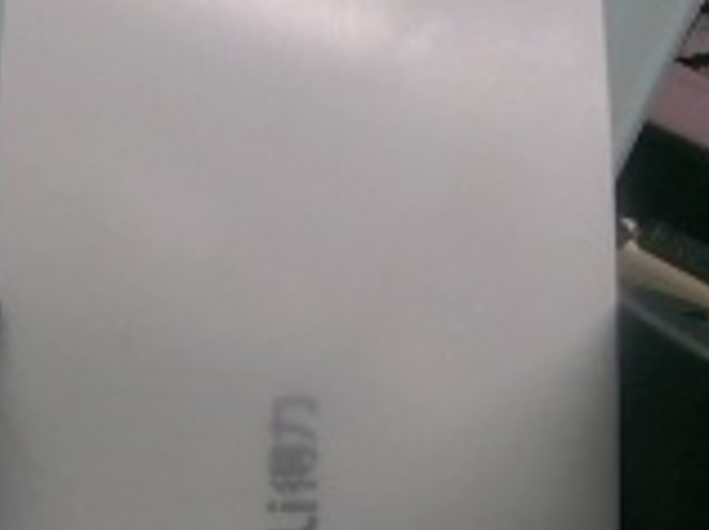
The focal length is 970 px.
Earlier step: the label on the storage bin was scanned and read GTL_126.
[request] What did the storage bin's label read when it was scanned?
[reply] GTL_126
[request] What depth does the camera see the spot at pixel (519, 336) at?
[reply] ~3.9 in
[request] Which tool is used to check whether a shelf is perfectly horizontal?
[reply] A spirit level
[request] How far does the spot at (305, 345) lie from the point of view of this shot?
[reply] ~3.8 in
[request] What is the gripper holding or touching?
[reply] Can't tell; no gripper is visible
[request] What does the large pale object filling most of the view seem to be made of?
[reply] It looks like smooth plastic or coated card, but the blur makes it hard to be sure.
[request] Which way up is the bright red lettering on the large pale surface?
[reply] It's sideways, but it's grey, not red
